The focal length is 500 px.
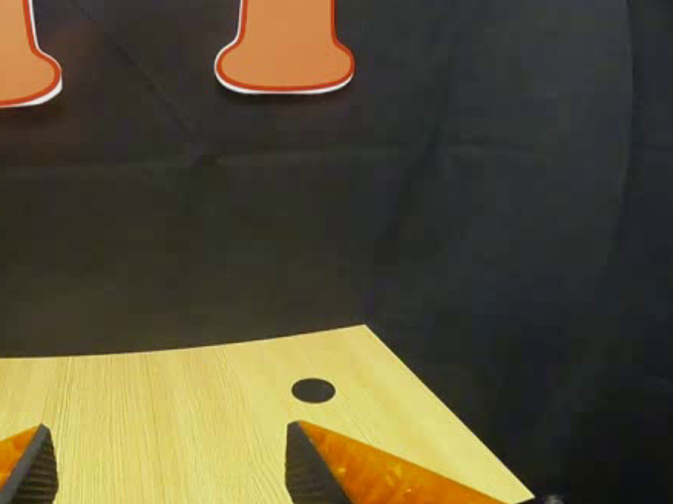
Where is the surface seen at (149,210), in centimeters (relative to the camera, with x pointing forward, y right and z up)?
(50.5, -20.2, 5.1)

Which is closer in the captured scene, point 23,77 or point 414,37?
point 23,77

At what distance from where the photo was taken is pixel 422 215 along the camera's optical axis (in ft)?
2.265

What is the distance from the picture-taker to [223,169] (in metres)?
0.520

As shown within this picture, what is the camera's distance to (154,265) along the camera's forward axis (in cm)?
54.4

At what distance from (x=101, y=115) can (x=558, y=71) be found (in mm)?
579

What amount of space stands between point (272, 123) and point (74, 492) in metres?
0.477

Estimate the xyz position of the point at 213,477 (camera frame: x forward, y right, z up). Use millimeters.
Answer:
(424, -99, -249)

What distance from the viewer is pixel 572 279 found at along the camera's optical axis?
0.651 metres

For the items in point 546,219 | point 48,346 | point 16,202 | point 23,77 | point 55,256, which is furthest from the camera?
point 546,219

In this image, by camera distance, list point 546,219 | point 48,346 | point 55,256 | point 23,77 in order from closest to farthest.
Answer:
point 23,77
point 55,256
point 48,346
point 546,219

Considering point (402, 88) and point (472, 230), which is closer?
point (402, 88)

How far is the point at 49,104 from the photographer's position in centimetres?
39.7

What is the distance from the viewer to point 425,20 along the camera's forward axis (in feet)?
1.822

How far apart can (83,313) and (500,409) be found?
64.7 centimetres

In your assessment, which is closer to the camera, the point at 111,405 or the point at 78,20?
the point at 78,20

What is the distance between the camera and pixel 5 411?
436 mm

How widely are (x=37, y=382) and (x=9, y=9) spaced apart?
1.597 ft

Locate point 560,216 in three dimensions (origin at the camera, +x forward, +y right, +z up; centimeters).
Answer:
(63.6, 31.9, 4.6)

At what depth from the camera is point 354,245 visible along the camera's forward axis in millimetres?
662

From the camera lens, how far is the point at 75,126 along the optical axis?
0.421 meters

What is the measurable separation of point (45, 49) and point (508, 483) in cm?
67.7

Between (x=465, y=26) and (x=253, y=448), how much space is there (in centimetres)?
62.9
